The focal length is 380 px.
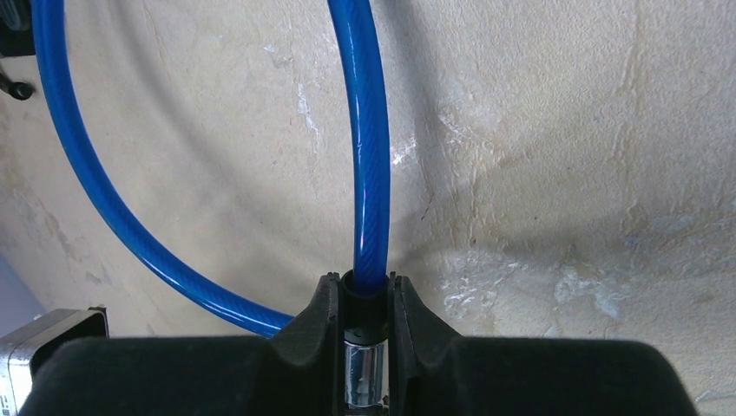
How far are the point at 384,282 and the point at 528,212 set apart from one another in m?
0.056

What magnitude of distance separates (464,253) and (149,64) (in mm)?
193

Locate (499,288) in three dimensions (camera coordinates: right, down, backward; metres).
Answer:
(0.050, 0.031, -0.151)

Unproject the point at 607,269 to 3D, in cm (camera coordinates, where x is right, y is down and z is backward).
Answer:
(7.9, 2.0, -12.7)

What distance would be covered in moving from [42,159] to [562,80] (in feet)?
1.366

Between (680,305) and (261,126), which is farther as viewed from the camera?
(261,126)

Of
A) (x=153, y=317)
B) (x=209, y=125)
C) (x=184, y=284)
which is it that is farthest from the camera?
(x=153, y=317)

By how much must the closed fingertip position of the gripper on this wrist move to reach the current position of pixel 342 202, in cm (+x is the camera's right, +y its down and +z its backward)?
(-1.2, -4.0, -2.8)

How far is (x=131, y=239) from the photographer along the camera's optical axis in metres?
0.173

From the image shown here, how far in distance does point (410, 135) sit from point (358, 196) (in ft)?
0.122

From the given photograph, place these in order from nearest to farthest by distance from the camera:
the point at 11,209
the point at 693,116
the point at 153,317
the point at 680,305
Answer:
the point at 693,116
the point at 680,305
the point at 153,317
the point at 11,209

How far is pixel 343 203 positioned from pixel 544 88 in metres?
0.095

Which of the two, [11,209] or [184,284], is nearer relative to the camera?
[184,284]

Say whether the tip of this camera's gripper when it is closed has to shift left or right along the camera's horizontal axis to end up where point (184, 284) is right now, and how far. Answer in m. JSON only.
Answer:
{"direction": "left", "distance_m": 0.083}

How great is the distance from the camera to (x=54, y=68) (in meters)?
0.164

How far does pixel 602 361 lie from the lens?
0.033 meters

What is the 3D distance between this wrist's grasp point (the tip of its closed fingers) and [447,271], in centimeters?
3.8

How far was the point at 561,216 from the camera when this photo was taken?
127mm

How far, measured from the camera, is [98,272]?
15.18 inches

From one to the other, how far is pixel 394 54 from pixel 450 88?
0.078 ft

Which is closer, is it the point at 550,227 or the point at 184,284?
the point at 550,227

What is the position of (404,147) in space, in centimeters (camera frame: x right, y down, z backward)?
(1.1, -2.5, -14.6)

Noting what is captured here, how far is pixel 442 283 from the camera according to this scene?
16.5 centimetres

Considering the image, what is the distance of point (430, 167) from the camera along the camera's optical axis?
144mm

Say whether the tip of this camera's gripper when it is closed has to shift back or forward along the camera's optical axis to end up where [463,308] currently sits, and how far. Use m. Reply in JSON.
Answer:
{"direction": "forward", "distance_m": 0.019}

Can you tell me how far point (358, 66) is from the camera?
4.25 inches

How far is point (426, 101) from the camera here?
134mm
